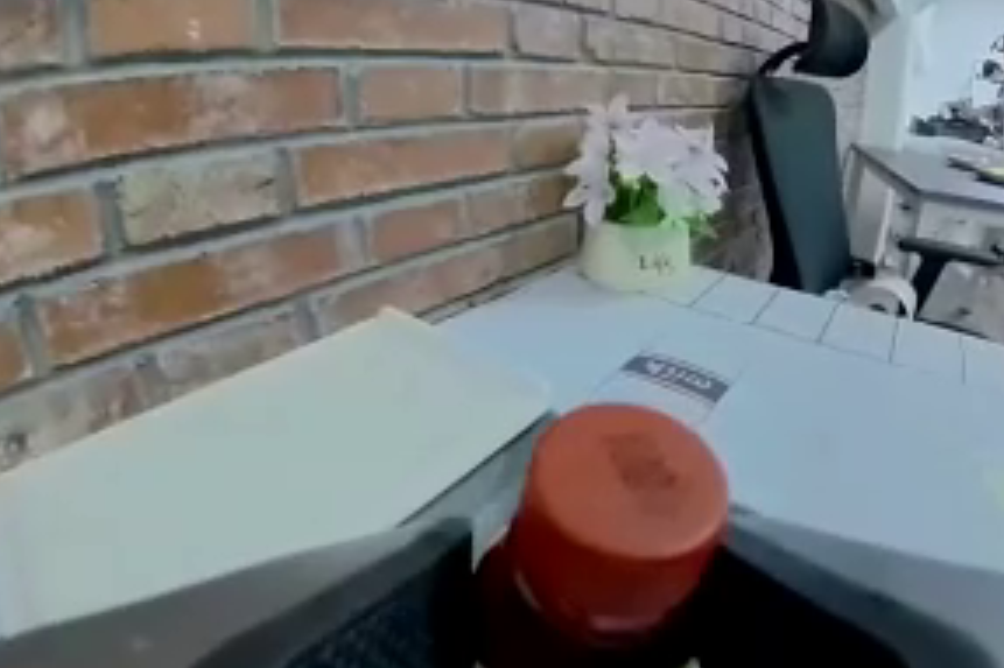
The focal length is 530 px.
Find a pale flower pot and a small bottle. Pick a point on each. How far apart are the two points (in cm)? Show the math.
Pale flower pot: at (617, 257), depth: about 56.8 cm
Small bottle: at (610, 543), depth: about 6.5 cm
Difference in the image plane: about 6.8 cm
Depth difference = 56.8 - 6.5 = 50.3 cm
Straight-line distance = sqrt(difference in the image plane^2 + depth difference^2) = sqrt(6.8^2 + 50.3^2) = 50.8 cm
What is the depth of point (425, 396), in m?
0.259
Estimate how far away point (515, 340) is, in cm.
47.4
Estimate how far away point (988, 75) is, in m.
3.191
